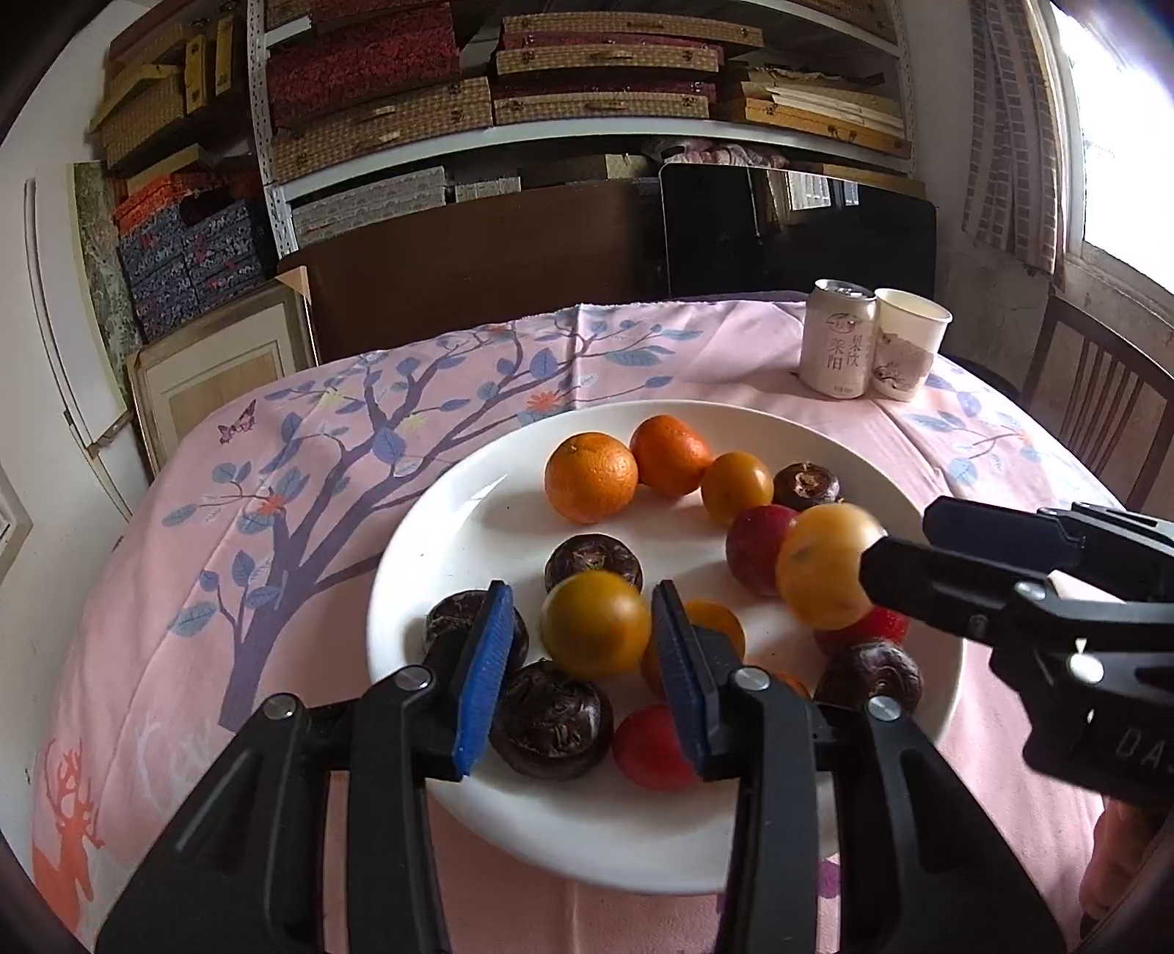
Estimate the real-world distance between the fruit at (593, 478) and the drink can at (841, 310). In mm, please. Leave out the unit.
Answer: 245
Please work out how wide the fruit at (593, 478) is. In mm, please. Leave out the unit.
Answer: 46
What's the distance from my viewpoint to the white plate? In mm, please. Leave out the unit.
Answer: 229
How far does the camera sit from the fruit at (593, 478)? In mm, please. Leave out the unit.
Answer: 213
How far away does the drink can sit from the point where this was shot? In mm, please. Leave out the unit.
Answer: 286
